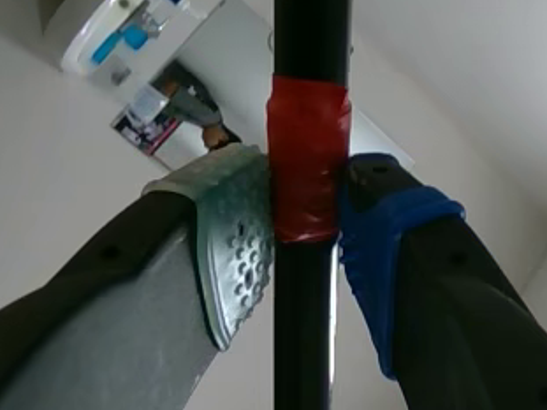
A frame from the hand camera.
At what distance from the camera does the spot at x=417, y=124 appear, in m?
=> 2.706 m or so.
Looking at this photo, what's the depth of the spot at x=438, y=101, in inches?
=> The depth is 103.6 in.
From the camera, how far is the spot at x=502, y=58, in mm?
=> It's 2074 mm away.
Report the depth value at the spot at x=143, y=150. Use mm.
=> Somewhere near 2435 mm.
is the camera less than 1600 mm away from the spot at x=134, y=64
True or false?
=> False.
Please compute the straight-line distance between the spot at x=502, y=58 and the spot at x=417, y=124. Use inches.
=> Just about 26.0 in.
